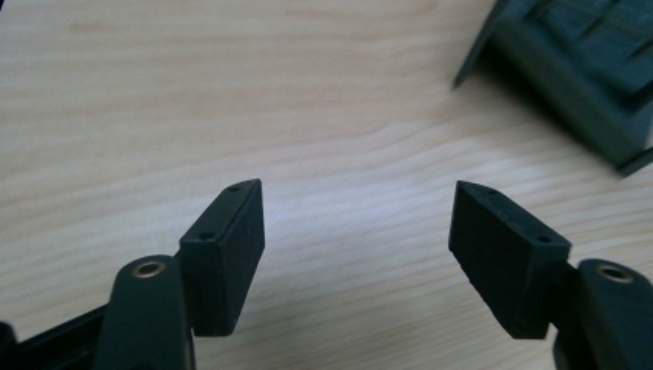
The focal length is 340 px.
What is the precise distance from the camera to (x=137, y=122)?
0.511 ft

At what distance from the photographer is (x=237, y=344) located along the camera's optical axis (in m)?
0.117

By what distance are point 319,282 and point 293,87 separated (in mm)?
100

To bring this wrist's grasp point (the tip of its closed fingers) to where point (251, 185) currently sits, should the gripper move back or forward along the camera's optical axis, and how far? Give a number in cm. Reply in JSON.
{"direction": "back", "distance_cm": 1.8}

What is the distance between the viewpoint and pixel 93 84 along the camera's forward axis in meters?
0.164

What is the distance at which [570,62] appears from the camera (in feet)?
0.506

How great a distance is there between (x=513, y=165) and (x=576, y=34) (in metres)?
0.065

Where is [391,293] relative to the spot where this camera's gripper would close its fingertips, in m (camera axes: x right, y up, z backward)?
(0.016, -0.035, -0.017)

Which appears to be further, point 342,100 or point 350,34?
point 350,34

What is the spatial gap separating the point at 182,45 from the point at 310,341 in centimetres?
16.2

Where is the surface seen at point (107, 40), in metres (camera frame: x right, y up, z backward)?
(-0.118, 0.077, -0.178)

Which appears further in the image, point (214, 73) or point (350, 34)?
point (350, 34)

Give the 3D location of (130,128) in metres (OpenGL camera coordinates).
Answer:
(-0.091, 0.026, -0.154)

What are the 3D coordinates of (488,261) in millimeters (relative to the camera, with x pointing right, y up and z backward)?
(40, -19, -82)

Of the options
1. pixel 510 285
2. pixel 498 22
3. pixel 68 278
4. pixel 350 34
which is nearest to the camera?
pixel 510 285

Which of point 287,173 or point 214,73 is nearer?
point 287,173

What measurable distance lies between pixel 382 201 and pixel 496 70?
0.113 metres

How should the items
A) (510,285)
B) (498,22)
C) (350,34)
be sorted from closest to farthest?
(510,285)
(498,22)
(350,34)

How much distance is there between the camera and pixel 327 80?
6.99 inches

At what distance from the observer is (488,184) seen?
0.157m

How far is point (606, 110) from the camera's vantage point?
154 mm

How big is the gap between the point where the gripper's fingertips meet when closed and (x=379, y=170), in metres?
0.047

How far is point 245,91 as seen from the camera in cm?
16.9

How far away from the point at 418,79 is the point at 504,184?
0.072 m

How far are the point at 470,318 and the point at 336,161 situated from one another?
85mm

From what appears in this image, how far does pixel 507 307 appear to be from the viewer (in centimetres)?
7.5

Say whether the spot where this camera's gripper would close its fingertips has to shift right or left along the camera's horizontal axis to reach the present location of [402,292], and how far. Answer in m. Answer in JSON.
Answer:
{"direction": "right", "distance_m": 0.020}
